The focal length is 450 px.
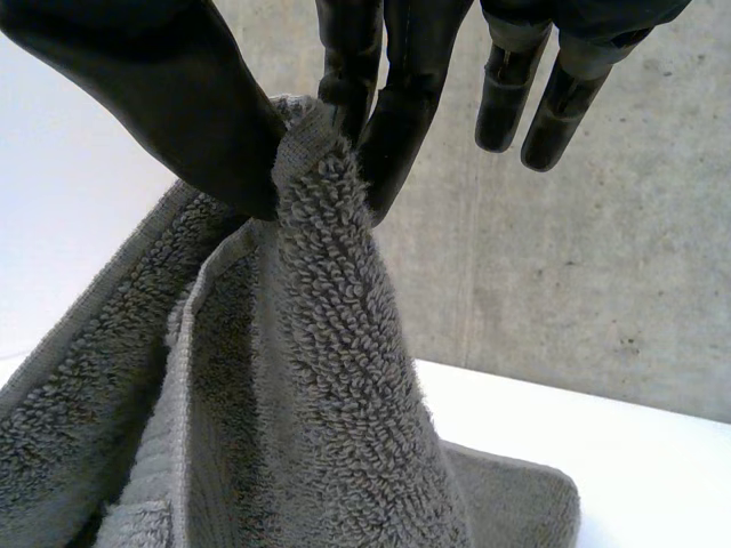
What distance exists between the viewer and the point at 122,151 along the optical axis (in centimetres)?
78.4

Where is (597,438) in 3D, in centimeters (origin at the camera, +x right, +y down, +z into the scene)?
(24.4, 17.4, 46.0)

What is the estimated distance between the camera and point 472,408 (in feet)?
1.74

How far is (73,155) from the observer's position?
0.72 m

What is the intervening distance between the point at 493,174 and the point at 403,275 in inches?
8.01

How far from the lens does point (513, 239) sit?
2.014ft

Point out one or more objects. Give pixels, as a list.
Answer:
- towel (332, 378)

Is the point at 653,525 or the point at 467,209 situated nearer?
the point at 653,525

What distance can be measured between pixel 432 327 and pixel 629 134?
14.30 inches

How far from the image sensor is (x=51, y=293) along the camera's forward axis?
2.358 feet

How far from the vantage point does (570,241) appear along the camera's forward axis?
0.58 m

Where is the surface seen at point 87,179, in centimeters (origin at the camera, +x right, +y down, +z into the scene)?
(-45.7, -15.1, 74.4)

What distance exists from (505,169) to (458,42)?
0.633 ft

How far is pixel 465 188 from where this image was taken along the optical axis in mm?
644

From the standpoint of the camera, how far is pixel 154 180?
83.1 centimetres

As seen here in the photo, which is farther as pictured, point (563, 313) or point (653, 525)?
point (563, 313)

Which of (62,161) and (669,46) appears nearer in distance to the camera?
(669,46)

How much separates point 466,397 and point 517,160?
319 millimetres
